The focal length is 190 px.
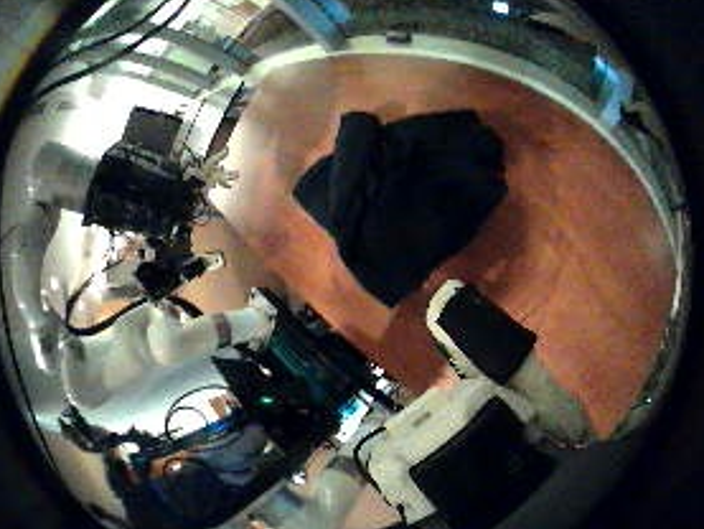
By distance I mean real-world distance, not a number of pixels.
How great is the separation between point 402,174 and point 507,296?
0.245 meters

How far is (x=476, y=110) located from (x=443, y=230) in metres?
0.235

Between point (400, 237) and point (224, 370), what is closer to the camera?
point (400, 237)

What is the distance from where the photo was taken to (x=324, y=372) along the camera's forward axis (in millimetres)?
446

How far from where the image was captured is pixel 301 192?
35.0 cm

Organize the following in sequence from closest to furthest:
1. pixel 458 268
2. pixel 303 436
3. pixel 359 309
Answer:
pixel 458 268 → pixel 359 309 → pixel 303 436

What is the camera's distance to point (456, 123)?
0.247 meters

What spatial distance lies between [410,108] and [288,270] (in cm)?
42.8

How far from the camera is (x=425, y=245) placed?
27.3 cm

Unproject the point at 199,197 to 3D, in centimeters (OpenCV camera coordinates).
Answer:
(-20.3, -9.0, 20.1)

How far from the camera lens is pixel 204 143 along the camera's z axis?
2.504 feet

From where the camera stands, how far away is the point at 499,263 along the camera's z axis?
243 millimetres

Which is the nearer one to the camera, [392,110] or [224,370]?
[392,110]

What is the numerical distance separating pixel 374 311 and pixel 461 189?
240 millimetres

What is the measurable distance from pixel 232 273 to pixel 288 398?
180.5cm

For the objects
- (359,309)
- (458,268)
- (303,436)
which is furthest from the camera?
(303,436)

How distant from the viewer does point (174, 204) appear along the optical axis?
173 mm

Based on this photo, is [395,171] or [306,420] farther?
[306,420]

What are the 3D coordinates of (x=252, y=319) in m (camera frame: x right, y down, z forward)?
(-0.282, 0.158, 0.494)

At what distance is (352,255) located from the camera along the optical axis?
31.2cm

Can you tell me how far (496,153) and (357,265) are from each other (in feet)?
0.946

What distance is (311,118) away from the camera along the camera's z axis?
395mm

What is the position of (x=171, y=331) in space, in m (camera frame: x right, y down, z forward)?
(-0.402, 0.155, 0.305)
